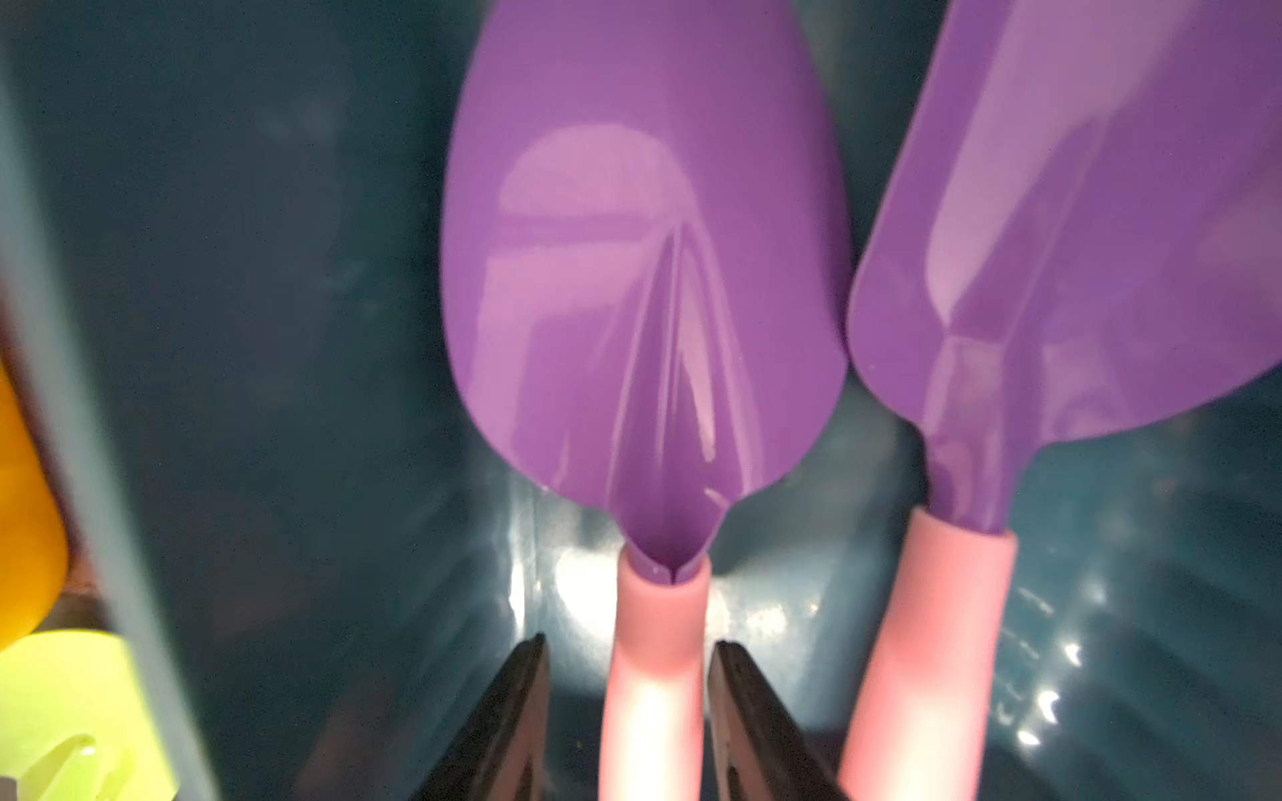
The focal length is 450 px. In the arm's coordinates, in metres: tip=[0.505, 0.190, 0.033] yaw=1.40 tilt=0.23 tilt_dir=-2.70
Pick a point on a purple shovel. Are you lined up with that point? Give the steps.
Purple shovel: pixel (1065, 302)
Spot straight below the gripper: (629, 659)
Offset right in the image ≈ 0.068 m
Offset up in the image ≈ 0.070 m
Image right, in the arm's axes = (cos(yaw), sin(yaw)) = (cos(1.40), sin(1.40)) = (0.170, 0.985)
Image up, in the arm's axes = (-sin(yaw), cos(yaw)) = (-0.985, 0.170)
Move = offset right · image right + offset up · image up = 0.068 · (0.170, 0.985) + 0.070 · (-0.985, 0.170) = (-0.057, 0.079) m
New position = tip + move = (0.505, 0.190) + (-0.057, 0.079) = (0.448, 0.269) m
Length of the move = √((-0.057)² + 0.079²) = 0.097 m
Lined up (within 0.02 m)? 0.097 ≥ 0.02, so no
